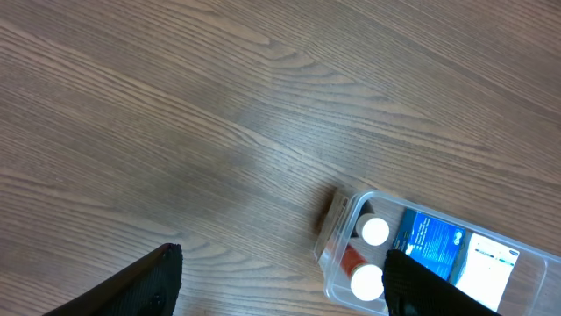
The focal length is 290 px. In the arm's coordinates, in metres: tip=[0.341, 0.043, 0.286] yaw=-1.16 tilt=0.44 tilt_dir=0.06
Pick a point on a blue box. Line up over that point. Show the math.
Blue box: pixel (429, 240)
Going straight down, the gripper lands at: (245, 174)
Gap right in the picture ≈ 0.255 m
Gap up in the picture ≈ -0.089 m
Picture right, in the arm's axes = (cos(yaw), sin(yaw)) = (cos(-1.16), sin(-1.16)) = (0.399, -0.917)
Picture up, in the arm's axes = (-sin(yaw), cos(yaw)) = (0.917, 0.399)
Move = gap right × picture right + gap up × picture up = 0.255 × (0.399, -0.917) + (-0.089) × (0.917, 0.399) = (0.020, -0.269) m
Target = tip + move = (0.341, 0.043) + (0.020, -0.269) = (0.361, -0.226) m
Length of the move = √(0.020² + (-0.269)²) = 0.270 m
Lined up to begin with (within 0.02 m)? 0.270 ≥ 0.02, so no
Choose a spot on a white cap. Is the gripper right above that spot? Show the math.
White cap: pixel (374, 229)
Going straight down, the gripper lands at: (245, 174)
Gap right in the picture ≈ 0.128 m
Gap up in the picture ≈ -0.046 m
Picture right, in the arm's axes = (cos(yaw), sin(yaw)) = (cos(-1.16), sin(-1.16)) = (0.399, -0.917)
Picture up, in the arm's axes = (-sin(yaw), cos(yaw)) = (0.917, 0.399)
Move = gap right × picture right + gap up × picture up = 0.128 × (0.399, -0.917) + (-0.046) × (0.917, 0.399) = (0.009, -0.136) m
Target = tip + move = (0.341, 0.043) + (0.009, -0.136) = (0.350, -0.093) m
Length of the move = √(0.009² + (-0.136)²) = 0.136 m
Lined up (within 0.02 m)? 0.136 ≥ 0.02, so no
